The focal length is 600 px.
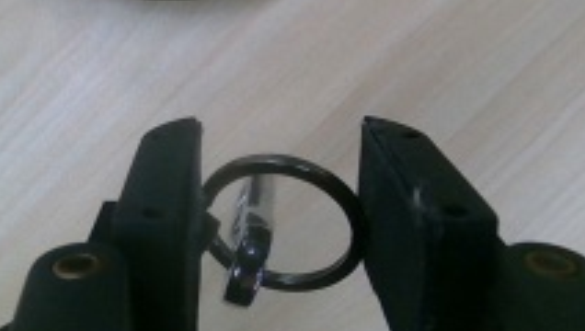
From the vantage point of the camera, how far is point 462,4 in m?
0.226

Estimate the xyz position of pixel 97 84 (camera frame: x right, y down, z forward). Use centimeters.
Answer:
(-7.2, -3.0, 21.4)

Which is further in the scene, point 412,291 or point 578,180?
point 578,180

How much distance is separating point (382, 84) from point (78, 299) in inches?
7.03

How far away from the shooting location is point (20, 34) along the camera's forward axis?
0.208 meters

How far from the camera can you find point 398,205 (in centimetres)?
8.5

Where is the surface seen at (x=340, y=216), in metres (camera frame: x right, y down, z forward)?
(0.017, 0.019, 0.232)

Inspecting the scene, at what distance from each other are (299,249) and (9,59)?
13.0 cm

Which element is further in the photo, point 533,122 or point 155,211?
point 533,122

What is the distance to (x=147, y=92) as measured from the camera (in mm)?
216

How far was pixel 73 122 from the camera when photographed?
0.215 metres

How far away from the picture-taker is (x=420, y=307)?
0.079 metres

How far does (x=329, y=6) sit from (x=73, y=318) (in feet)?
0.590

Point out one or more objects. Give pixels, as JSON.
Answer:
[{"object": "thin dark metal key ring", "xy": [288, 222]}]

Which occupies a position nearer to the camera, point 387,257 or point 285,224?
point 387,257

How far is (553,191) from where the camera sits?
24.0 cm

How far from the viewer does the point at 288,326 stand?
0.236 m
